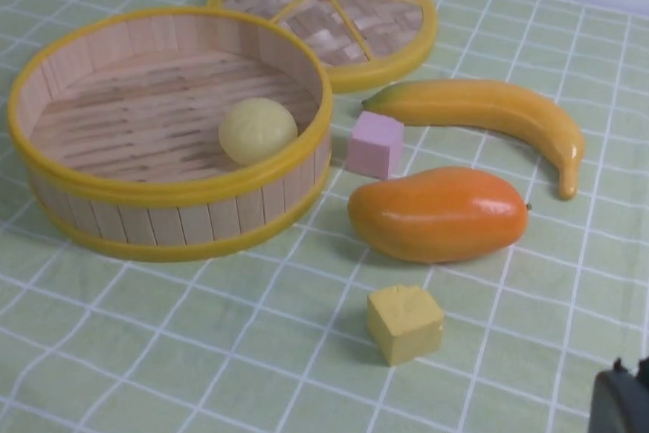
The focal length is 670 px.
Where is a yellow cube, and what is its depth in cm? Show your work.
Position in the image: (404, 313)
Edges: (392, 287), (418, 355)
Span in the image = √((418 - 392)² + (355 - 287)²) = 73 px
Real span ≈ 4.5 cm
Distance = focal length · real span / span in the image = 670 · 4.5 / 73 = 41.3 cm
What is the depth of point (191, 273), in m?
0.459
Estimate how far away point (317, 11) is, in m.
0.632
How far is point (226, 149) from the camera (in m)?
0.480
